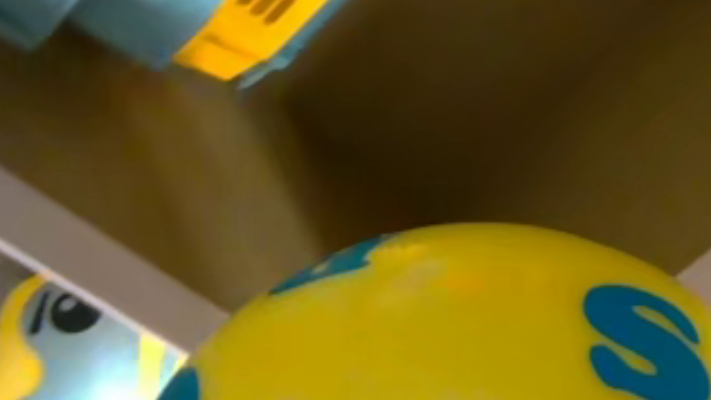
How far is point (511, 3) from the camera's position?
0.191 meters

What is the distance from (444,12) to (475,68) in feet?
0.060

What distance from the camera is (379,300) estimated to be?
2.55 inches

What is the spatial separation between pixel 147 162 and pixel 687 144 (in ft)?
0.359

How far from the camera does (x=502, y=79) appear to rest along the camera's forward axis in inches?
7.95

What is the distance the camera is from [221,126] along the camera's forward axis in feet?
0.573

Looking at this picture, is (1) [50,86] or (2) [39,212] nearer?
(2) [39,212]

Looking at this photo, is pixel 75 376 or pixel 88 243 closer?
pixel 88 243

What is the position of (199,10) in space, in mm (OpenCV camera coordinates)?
(-26, -33, 131)

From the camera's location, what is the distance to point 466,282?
6.4 centimetres

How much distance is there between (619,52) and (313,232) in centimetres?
9.9

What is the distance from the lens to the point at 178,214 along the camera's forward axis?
14.0 cm

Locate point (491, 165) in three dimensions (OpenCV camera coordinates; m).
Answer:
(0.041, -0.010, 0.215)

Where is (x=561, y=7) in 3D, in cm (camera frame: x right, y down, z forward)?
(5.6, -5.2, 19.0)

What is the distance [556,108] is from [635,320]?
5.93 inches

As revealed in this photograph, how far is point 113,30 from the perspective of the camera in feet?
0.428

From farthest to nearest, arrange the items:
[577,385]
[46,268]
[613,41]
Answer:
1. [613,41]
2. [46,268]
3. [577,385]

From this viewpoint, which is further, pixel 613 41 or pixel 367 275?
pixel 613 41

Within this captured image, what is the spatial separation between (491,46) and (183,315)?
114 mm

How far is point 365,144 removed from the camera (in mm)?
215

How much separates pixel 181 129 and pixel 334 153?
0.058m

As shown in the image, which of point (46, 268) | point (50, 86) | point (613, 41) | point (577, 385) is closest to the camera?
point (577, 385)

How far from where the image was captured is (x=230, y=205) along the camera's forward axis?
6.05 inches
